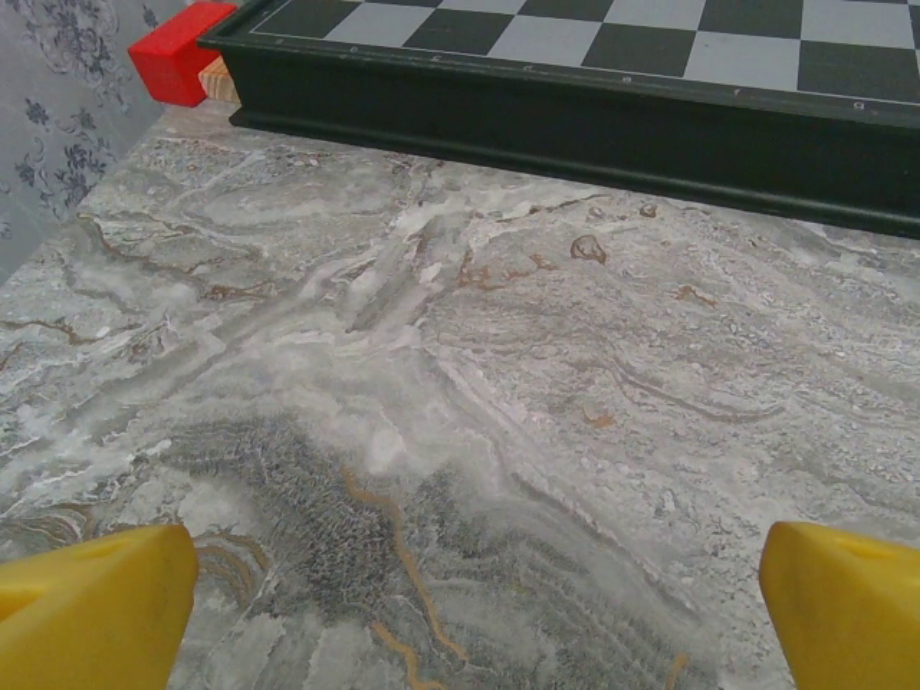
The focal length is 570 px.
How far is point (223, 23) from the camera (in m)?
0.269
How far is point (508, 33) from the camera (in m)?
0.246
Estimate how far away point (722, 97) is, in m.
0.204
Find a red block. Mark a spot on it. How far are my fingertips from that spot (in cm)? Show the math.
Where the fingertips would meet: pixel (474, 558), depth ≈ 9.3 cm
Red block: pixel (167, 58), depth ≈ 28.8 cm
Forward = object depth − fingertip depth = 28.8 − 9.3 = 19.5 cm
Right of the fingertips ≈ -15.6 cm
Down from the fingertips ≈ -18.3 cm
Straight-line distance = √(forward² + right² + down²) = √(19.5² + (-15.6)² + (-18.3)²) = 31.0 cm
